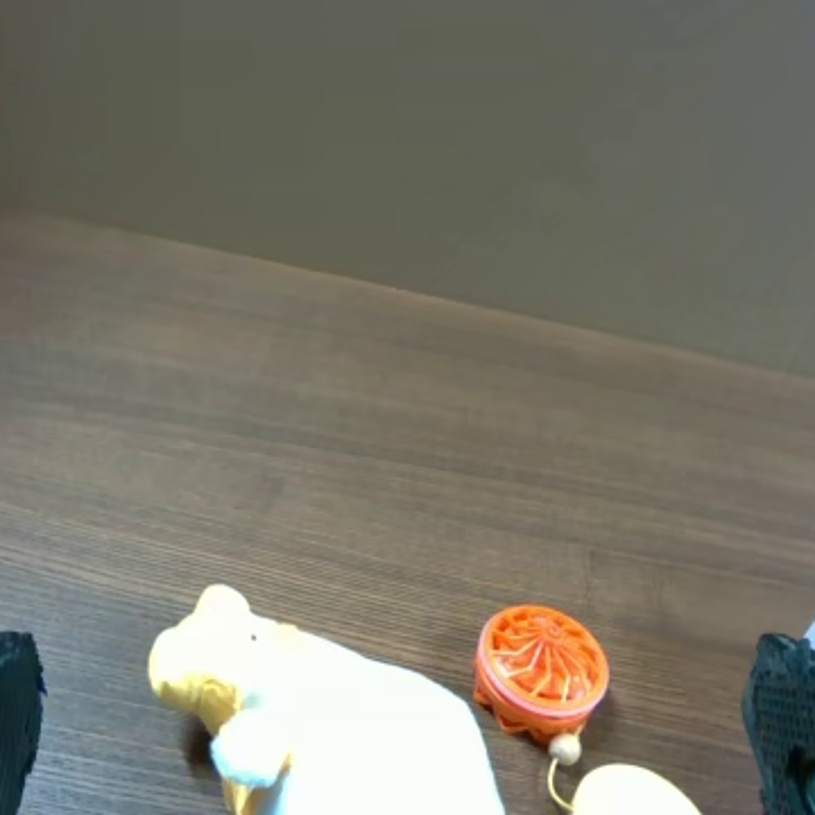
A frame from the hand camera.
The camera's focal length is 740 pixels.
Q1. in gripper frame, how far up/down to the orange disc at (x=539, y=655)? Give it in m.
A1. 0.142m down.

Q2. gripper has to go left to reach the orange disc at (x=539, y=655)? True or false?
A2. False.

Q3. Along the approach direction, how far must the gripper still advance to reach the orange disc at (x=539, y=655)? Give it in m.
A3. 0.146m.

